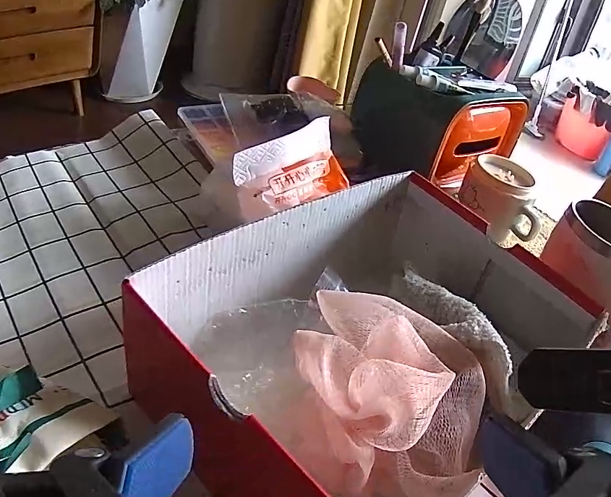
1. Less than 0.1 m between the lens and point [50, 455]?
no
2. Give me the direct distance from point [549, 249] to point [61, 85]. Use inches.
Somewhere around 67 in.
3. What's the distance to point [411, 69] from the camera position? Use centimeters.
56 cm from the camera.
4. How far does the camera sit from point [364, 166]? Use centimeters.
Depth: 63 cm.
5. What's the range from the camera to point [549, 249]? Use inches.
About 17 in.
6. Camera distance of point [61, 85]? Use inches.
About 65 in.
